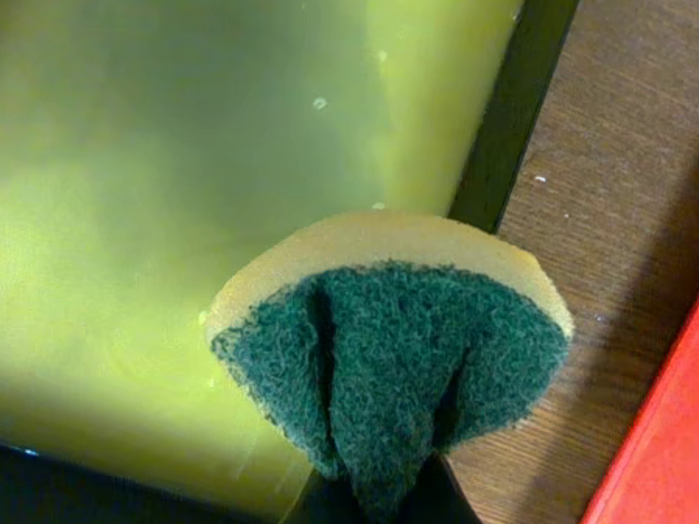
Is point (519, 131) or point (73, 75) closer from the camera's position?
point (519, 131)

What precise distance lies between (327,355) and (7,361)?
0.480 ft

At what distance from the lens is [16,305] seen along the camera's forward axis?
171mm

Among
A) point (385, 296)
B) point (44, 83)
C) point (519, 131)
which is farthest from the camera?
point (44, 83)

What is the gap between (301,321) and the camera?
7.2 cm

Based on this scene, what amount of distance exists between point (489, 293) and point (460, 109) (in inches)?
4.72

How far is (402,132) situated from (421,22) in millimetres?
38

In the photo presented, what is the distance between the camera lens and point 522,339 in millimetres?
72

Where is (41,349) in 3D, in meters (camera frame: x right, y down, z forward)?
(-0.101, 0.029, 0.172)

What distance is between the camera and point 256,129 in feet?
0.561

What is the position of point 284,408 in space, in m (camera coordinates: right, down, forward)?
(-0.009, 0.021, 0.075)

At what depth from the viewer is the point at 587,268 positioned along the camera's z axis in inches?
7.08

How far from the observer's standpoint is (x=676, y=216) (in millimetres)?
180

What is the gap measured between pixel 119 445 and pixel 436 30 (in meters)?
0.177

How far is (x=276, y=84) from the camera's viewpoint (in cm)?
17.0

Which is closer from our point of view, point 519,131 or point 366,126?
point 519,131

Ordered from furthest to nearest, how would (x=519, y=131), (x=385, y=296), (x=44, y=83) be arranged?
(x=44, y=83), (x=519, y=131), (x=385, y=296)

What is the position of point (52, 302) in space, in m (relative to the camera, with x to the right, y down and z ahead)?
(-0.097, 0.013, 0.172)

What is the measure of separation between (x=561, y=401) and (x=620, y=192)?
0.081 meters

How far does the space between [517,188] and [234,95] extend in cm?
10.3

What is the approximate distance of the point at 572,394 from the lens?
0.596 ft

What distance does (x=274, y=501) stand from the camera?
0.178m
